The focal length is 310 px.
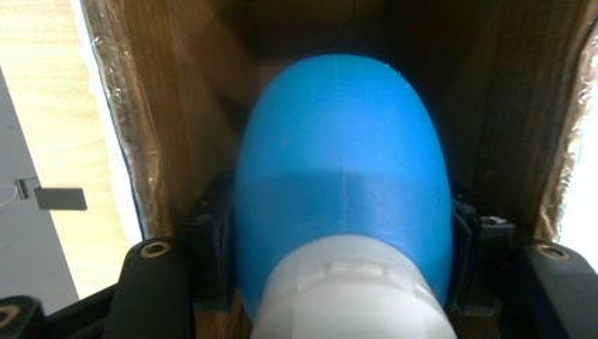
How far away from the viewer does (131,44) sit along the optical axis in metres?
0.070

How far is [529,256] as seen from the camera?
0.216ft

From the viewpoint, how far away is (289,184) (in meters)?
0.075

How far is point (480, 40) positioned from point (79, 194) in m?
0.320

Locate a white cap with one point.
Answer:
(349, 290)

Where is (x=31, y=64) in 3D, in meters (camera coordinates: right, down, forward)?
(-0.212, -0.083, 0.241)

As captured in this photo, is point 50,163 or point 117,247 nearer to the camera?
point 50,163

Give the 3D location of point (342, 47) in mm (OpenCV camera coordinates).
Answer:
(30, -87, 217)

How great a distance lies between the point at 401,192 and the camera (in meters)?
0.074

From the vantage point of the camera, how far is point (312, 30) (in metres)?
0.214

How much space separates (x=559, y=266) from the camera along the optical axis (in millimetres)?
64

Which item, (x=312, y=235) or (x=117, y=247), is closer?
(x=312, y=235)

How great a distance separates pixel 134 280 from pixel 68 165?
26.9 cm

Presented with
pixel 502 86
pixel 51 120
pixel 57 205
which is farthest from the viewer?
pixel 57 205

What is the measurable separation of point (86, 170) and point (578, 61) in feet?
1.052

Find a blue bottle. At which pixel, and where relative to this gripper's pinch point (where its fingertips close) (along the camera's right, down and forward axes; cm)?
(342,163), offset (0.1, -0.9, -4.0)

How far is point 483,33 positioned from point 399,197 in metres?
0.072

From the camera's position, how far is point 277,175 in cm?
7.7

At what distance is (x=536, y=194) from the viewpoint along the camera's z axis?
0.213ft
